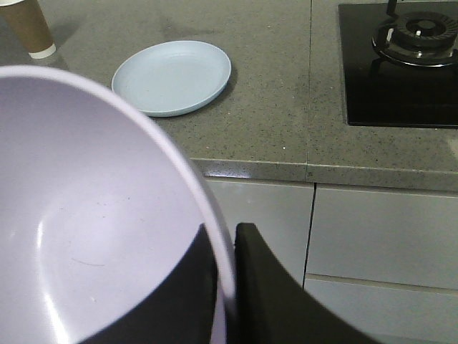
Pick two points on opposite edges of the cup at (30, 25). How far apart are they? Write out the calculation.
Actual span ≈ 6.5 cm
Opposite edges: (15, 32), (44, 19)
Span in the image = √((44 - 15)² + (32 - 19)²) = 32 px
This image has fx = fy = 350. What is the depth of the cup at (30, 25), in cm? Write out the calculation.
Depth = focal length × actual span / span in the image = 350 × 6.5 / 32 = 71.1 cm
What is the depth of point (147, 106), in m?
0.63
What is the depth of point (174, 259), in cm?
14.7
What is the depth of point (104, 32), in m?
0.86
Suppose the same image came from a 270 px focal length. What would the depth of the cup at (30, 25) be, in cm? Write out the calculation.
Depth = focal length × actual span / span in the image = 270 × 6.5 / 32 = 54.8 cm
